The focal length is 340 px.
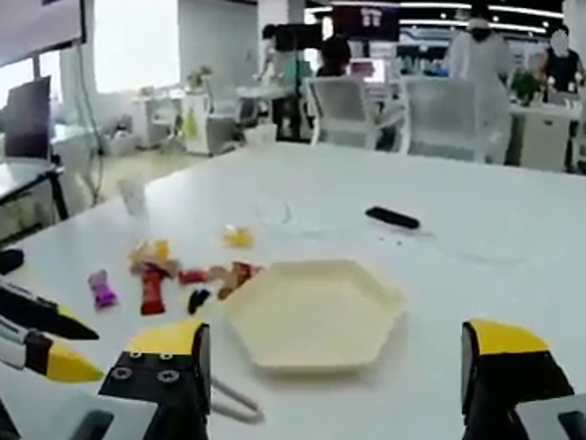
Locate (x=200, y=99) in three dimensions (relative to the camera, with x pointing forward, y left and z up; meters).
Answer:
(3.894, 1.169, 1.437)

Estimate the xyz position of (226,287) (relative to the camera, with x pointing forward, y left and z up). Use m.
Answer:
(0.489, 0.099, -0.100)

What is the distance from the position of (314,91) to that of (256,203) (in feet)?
5.338

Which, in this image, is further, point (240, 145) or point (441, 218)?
point (240, 145)

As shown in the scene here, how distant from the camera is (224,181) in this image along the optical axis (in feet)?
3.116

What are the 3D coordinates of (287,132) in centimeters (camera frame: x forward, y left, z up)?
(440.4, 8.4, 114.3)

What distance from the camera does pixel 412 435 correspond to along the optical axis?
0.853ft

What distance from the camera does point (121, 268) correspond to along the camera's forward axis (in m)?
0.547

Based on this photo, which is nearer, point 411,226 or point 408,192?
point 411,226

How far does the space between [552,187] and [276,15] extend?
592.2 centimetres

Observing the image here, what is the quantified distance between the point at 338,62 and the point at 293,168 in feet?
4.308

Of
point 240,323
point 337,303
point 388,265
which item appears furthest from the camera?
point 388,265

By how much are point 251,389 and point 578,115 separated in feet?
9.910

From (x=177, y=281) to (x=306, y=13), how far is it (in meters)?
6.241

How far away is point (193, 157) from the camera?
13.544ft

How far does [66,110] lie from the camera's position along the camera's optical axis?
3.889 meters

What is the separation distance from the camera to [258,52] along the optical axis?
6347 mm

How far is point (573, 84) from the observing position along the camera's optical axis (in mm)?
2679

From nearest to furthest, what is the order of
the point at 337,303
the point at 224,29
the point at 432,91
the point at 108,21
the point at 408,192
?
the point at 337,303 → the point at 408,192 → the point at 432,91 → the point at 108,21 → the point at 224,29

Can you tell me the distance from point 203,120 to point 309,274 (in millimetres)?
3847

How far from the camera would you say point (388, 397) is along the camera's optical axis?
307 millimetres

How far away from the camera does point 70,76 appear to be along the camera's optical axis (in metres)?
3.793
